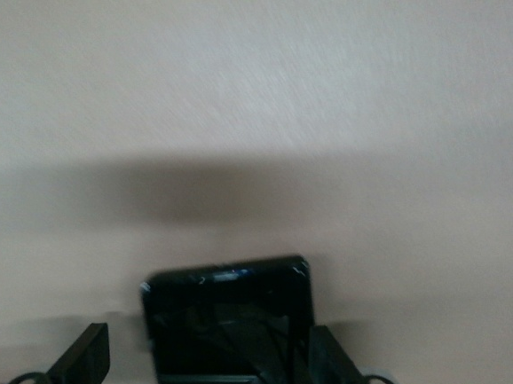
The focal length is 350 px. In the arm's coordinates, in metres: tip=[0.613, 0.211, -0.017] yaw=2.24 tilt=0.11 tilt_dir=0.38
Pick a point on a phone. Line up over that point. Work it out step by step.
Phone: pixel (229, 323)
Going straight down, the gripper lands at: (210, 332)
Gap right in the picture ≈ 0.010 m
Gap up in the picture ≈ 0.016 m
Picture right, in the arm's axes = (cos(yaw), sin(yaw)) = (cos(2.24), sin(2.24)) = (-0.620, 0.784)
Picture up, in the arm's axes = (-sin(yaw), cos(yaw)) = (-0.784, -0.620)
Move = gap right × picture right + gap up × picture up = 0.010 × (-0.620, 0.784) + 0.016 × (-0.784, -0.620) = (-0.019, -0.002) m
New position = tip + move = (0.613, 0.211) + (-0.019, -0.002) = (0.594, 0.209) m
Distance to move = √((-0.019)² + (-0.002)²) = 0.019 m
Lined up before the move (within 0.02 m)? 0.019 < 0.02, so yes
